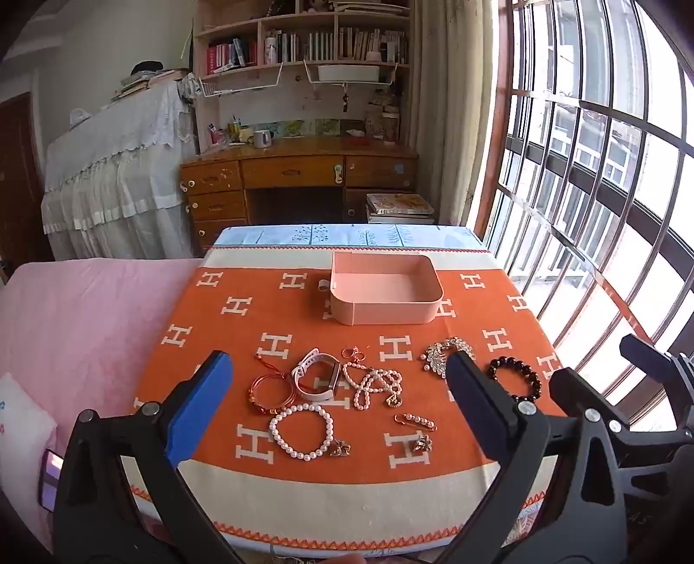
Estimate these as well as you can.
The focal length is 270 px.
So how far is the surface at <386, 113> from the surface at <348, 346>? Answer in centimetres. 127.2
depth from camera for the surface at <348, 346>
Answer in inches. 14.4
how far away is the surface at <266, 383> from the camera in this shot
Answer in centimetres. 31.5
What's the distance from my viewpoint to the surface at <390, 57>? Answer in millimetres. 1073
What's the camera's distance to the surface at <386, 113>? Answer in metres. 1.201
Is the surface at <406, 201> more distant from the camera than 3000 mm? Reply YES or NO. NO
